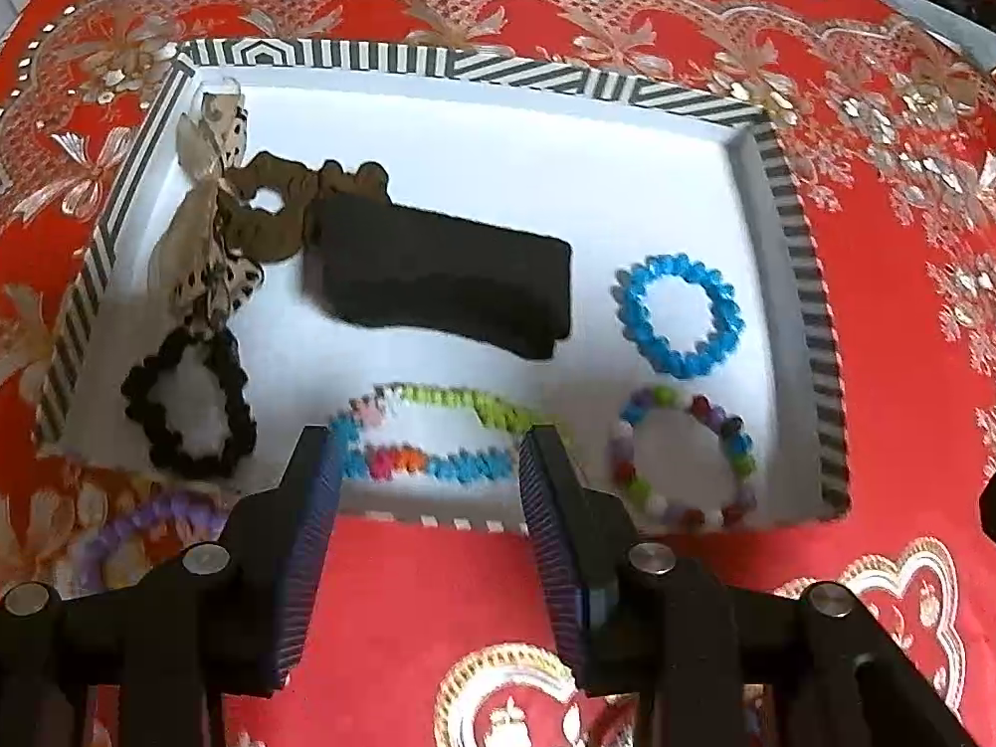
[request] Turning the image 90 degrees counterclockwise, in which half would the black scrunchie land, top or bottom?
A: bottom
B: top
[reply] A: bottom
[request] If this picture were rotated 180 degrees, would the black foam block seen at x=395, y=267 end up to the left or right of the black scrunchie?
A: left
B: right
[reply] A: left
